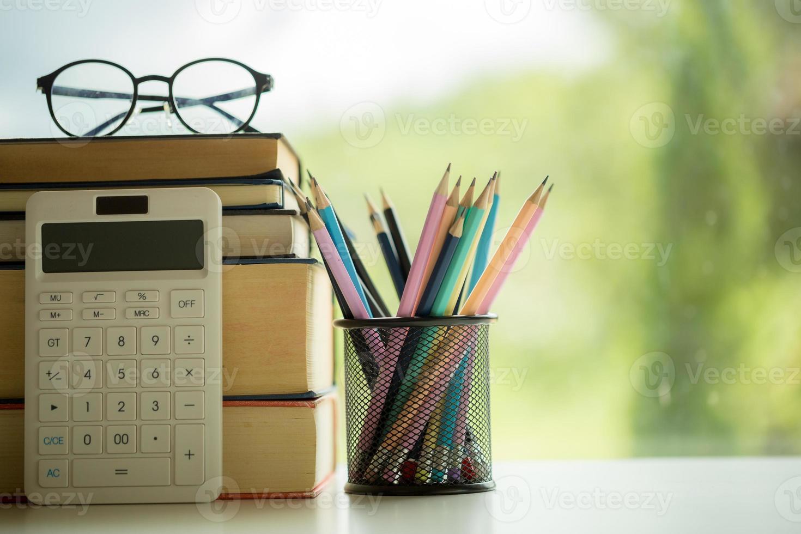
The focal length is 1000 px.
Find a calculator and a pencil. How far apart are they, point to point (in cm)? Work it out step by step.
Calculator: at (123, 346), depth ≈ 53.2 cm
Pencil: at (424, 247), depth ≈ 55.2 cm
Offset across the image ≈ 16.9 cm
Depth offset = 55.2 - 53.2 = 2.0 cm
Total distance = √(offset across the image² + depth offset²) = √(16.9² + 2.0²) = 17.0 cm
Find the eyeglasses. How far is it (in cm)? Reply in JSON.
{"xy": [185, 97], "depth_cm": 64.2}
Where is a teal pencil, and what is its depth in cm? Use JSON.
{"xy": [338, 240], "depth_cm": 56.0}
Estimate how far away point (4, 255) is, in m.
0.56
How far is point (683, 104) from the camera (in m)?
0.70
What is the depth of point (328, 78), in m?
0.71
